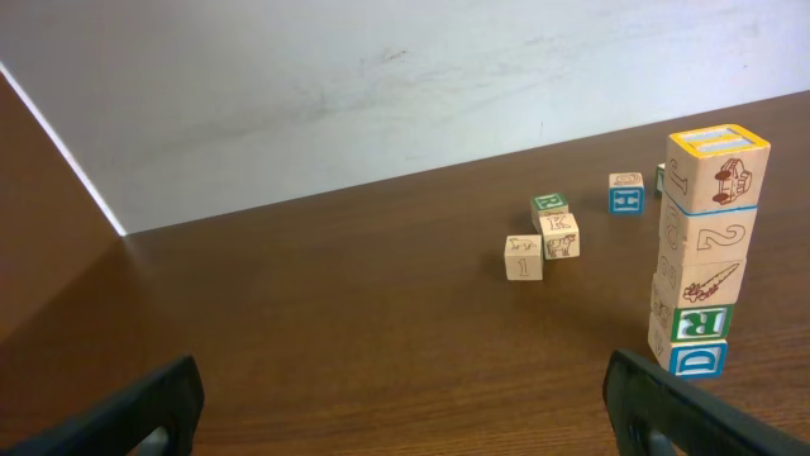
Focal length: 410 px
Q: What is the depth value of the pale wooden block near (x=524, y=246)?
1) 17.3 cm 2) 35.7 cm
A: 2
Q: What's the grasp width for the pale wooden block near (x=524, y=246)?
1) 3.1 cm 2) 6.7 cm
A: 1
